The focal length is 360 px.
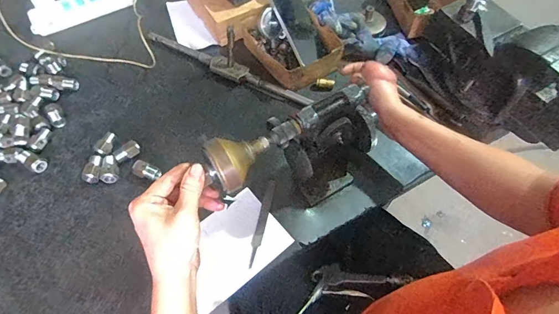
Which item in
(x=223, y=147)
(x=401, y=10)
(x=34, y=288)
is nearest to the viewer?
(x=223, y=147)

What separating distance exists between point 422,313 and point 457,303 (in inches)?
1.72

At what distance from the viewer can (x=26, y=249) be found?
506 millimetres

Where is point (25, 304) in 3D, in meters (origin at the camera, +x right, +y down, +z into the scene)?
(-0.330, 0.192, 0.469)

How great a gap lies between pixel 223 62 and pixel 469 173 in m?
0.460

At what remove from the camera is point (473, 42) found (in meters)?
0.600

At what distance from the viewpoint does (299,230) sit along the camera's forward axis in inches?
20.83

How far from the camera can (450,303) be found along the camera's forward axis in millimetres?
283

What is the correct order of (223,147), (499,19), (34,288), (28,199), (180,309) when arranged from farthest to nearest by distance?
(499,19)
(28,199)
(34,288)
(223,147)
(180,309)

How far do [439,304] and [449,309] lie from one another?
0.069ft

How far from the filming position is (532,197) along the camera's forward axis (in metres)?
0.441

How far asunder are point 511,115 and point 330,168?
32.8cm

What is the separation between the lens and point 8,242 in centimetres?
51.1

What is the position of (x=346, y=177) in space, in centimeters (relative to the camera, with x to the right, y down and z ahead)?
(10.6, 3.3, 57.4)

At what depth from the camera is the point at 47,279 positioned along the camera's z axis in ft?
1.589

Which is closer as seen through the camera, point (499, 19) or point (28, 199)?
point (28, 199)

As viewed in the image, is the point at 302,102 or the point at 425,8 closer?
the point at 302,102

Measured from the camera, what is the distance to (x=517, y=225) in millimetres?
463

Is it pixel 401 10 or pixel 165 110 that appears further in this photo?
pixel 401 10

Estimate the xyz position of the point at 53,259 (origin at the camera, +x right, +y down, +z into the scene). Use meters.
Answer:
(-0.312, 0.142, 0.498)

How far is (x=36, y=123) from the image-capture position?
60.8 centimetres

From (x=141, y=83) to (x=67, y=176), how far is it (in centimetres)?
21.4

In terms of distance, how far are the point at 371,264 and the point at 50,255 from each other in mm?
498
